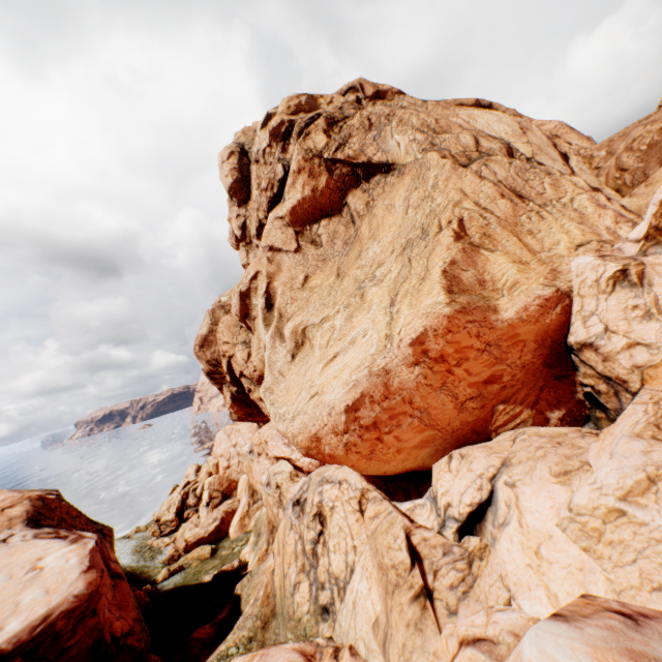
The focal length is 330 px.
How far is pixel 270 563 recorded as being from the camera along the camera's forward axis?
18453 millimetres

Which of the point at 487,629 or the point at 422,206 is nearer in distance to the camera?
the point at 487,629

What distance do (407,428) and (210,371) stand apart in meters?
29.0

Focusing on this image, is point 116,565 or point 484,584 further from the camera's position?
point 116,565

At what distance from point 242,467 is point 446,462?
4140 centimetres

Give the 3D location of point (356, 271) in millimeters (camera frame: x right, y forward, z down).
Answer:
(1153, 15062, -2707)

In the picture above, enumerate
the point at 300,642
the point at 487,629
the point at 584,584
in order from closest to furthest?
the point at 584,584
the point at 487,629
the point at 300,642

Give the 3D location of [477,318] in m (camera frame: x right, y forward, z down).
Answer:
(4.75, 10.75, -0.42)

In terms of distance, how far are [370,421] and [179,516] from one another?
45386 millimetres

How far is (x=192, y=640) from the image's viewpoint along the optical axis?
17.2m

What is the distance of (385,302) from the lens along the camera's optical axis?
1273cm

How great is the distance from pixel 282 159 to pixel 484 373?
16.4m

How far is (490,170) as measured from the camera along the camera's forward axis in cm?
1510

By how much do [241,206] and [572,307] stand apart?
19.2m

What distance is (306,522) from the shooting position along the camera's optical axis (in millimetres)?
13648

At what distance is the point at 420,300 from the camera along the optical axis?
11266 millimetres

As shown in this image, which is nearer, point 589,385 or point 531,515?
point 531,515

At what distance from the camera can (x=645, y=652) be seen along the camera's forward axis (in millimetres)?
2410

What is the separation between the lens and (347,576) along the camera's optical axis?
11.9m

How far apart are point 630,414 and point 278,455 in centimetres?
2157

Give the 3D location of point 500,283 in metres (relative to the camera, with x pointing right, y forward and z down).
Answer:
(6.00, 11.74, -1.67)

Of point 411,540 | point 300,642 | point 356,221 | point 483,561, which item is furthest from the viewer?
point 356,221

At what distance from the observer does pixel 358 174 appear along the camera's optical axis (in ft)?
60.8
